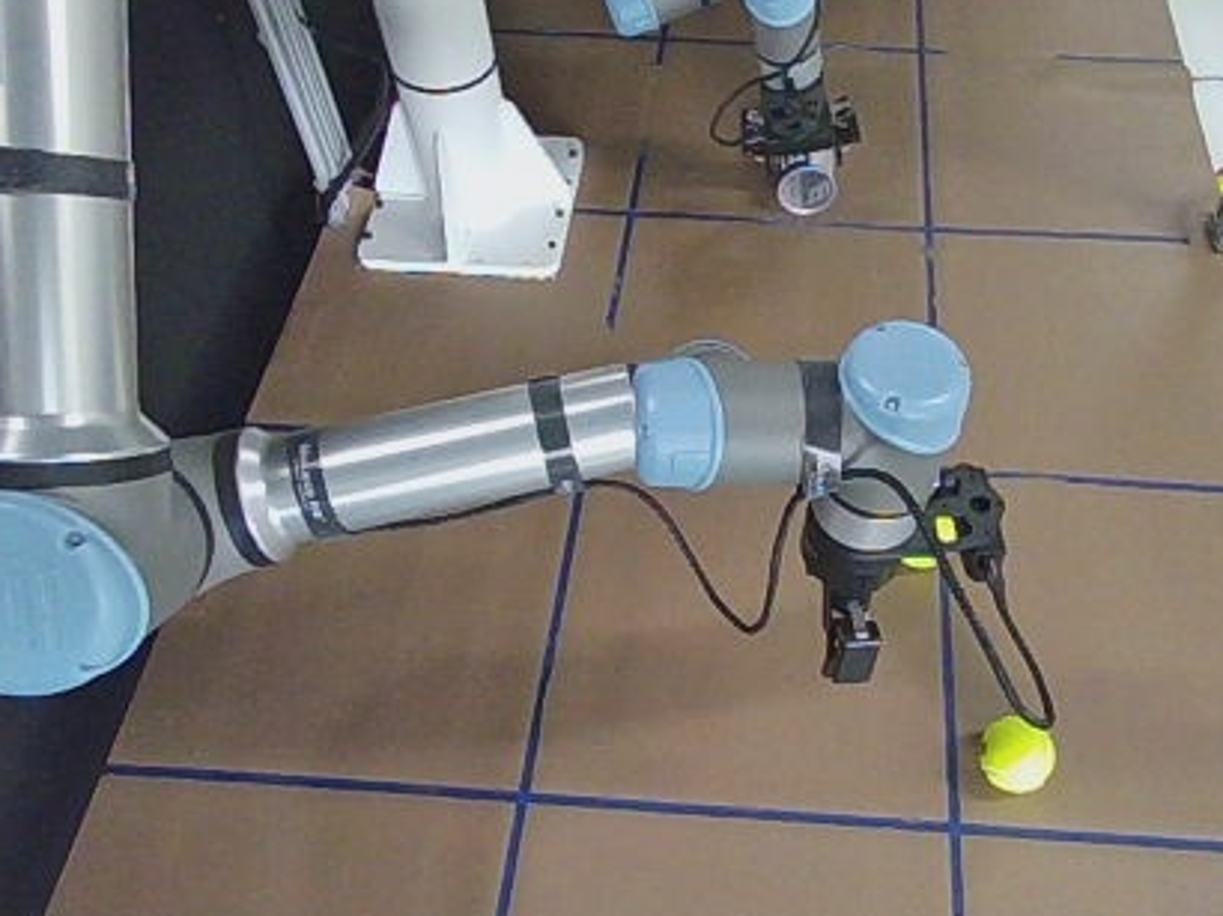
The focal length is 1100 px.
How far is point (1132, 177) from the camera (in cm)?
152.2
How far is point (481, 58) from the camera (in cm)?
126.5
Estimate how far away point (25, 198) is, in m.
0.550
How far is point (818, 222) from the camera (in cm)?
146.9
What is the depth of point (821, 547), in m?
0.751
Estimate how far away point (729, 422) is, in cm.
62.2
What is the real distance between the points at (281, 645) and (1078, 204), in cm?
114.1
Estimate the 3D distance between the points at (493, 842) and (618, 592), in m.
0.278
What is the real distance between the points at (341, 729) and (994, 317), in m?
0.889
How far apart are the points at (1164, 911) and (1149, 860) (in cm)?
4.4
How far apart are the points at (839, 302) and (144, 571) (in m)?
0.954
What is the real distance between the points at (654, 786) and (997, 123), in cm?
108.2
